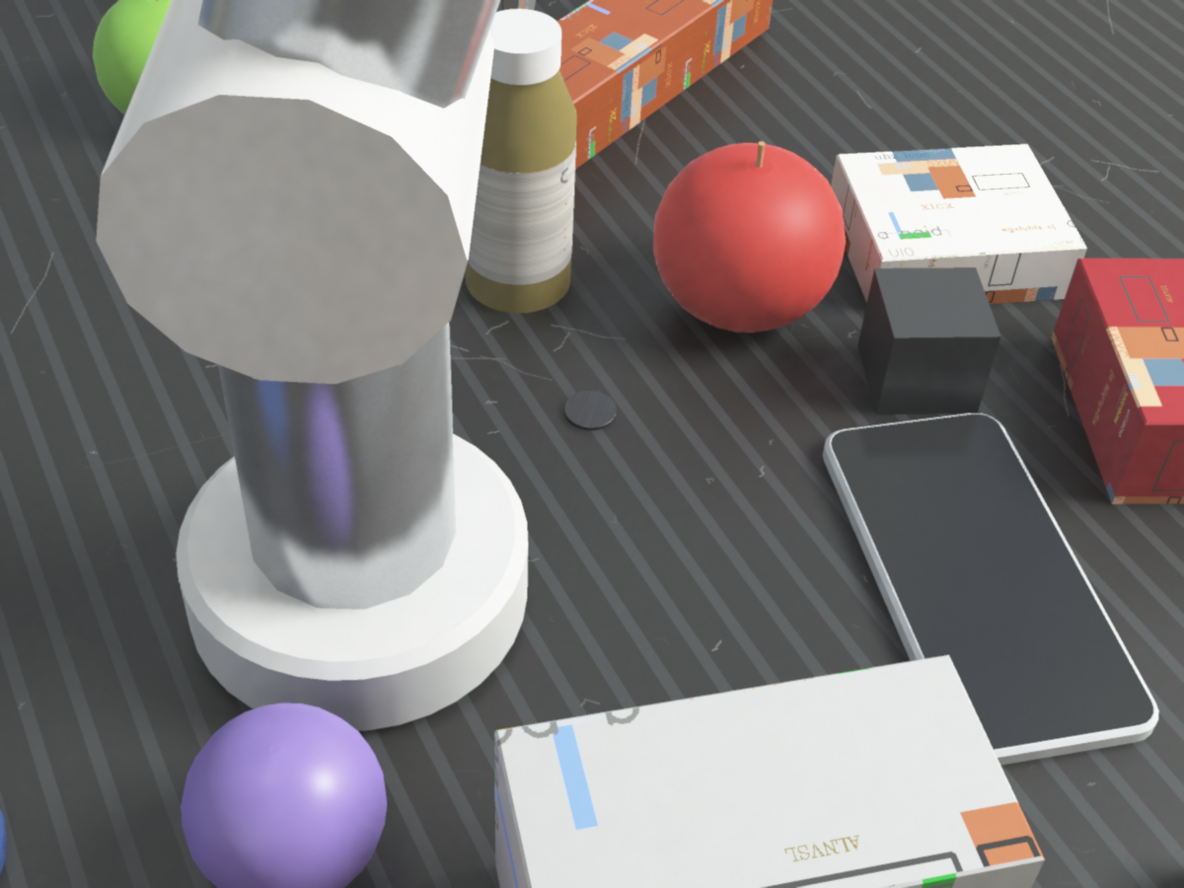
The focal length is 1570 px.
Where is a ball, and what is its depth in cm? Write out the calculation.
Pixel: (283, 800)
Endpoints: (183, 795), (385, 795)
Apparent span = 385 - 183 = 202 px
Real span: about 5.5 cm
Depth = focal length * real span / apparent span = 1570 * 5.5 / 202 = 42.7 cm
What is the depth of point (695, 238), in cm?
59.1
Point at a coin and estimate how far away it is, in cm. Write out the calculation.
Pixel: (590, 410)
Endpoints: (564, 410), (616, 410)
Apparent span = 616 - 564 = 52 px
Real span: about 1.9 cm
Depth = focal length * real span / apparent span = 1570 * 1.9 / 52 = 57.4 cm
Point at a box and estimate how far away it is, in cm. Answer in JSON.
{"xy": [958, 218], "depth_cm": 64.5}
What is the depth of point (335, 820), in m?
0.42
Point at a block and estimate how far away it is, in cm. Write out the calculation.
Pixel: (927, 340)
Endpoints: (927, 267), (930, 413)
Apparent span = sqrt((930 - 927)^2 + (413 - 267)^2) = 146 px
Real span: about 5.6 cm
Depth = focal length * real span / apparent span = 1570 * 5.6 / 146 = 60.2 cm
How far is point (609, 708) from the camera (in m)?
0.50
